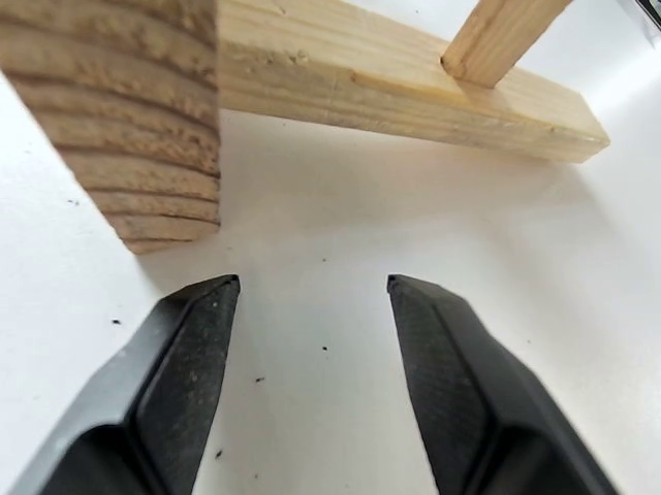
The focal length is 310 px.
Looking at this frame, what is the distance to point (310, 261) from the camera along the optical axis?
11.8 centimetres

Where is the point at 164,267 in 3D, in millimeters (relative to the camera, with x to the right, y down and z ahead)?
(-52, 1, 101)

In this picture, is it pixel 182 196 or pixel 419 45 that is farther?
pixel 419 45

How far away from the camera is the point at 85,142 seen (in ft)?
0.205

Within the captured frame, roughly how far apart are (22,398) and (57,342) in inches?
0.60

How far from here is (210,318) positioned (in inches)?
3.09

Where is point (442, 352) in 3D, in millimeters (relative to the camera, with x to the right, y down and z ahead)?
(25, 19, 67)

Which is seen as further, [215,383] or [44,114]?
[215,383]

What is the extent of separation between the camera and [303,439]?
95 mm

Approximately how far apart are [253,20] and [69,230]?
0.270 feet

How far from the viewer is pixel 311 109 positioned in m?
0.105

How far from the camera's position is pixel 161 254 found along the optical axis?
10.3 cm

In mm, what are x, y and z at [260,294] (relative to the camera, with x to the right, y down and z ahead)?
(-22, 10, 108)

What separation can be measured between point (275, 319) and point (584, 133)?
0.185 meters

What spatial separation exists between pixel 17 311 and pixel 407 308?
0.108m

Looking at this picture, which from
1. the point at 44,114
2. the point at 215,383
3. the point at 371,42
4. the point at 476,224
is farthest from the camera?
the point at 476,224

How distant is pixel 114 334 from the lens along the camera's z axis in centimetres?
9.1

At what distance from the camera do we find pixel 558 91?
167 mm

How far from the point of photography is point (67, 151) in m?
0.063

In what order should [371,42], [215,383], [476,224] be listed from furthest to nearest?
[476,224]
[371,42]
[215,383]

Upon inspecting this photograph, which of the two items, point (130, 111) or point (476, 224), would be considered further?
point (476, 224)

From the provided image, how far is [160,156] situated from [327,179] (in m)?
0.075

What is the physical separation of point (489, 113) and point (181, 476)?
0.521ft
